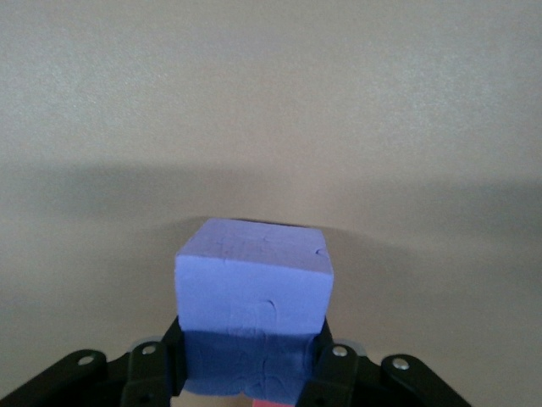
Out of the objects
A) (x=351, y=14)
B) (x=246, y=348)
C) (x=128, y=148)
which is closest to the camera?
(x=246, y=348)

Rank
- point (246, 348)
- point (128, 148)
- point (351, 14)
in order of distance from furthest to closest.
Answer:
point (128, 148)
point (351, 14)
point (246, 348)

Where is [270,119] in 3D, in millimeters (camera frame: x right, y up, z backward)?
(-2, 47, -177)

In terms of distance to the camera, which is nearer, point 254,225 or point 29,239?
point 254,225

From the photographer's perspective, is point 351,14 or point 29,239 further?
point 29,239

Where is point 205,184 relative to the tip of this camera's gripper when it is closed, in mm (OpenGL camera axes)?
(-28, 75, -22)

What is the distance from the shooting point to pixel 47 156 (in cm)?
19.0

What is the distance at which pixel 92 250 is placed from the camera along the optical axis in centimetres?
19.9

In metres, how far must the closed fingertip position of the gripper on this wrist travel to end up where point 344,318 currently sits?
0.063

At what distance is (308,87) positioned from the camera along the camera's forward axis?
173mm

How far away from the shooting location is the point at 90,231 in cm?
19.7

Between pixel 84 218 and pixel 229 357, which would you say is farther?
pixel 84 218

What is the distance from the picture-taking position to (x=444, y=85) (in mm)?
168

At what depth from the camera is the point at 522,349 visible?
194 mm

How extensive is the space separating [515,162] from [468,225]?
4.1cm

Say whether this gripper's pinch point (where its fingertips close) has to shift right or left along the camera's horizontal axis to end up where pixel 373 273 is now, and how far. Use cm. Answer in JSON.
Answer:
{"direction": "right", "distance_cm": 6.9}

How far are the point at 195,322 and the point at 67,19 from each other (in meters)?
0.172

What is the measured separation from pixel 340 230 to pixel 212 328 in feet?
0.304

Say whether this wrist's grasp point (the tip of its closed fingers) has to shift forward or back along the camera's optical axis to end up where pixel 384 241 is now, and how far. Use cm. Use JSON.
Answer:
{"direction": "forward", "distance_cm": 2.2}

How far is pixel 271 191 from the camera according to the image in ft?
0.607

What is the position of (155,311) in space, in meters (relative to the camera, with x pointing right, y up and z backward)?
(-0.074, -0.065, -0.205)

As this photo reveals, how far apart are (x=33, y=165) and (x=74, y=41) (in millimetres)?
75

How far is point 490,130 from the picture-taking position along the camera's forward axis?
17.1 centimetres

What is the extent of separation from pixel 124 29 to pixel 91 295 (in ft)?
0.518

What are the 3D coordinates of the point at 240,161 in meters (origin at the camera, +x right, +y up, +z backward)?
(-0.018, 0.025, -0.183)

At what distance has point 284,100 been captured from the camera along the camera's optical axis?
0.175 m

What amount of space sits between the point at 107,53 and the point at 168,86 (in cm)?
3.7
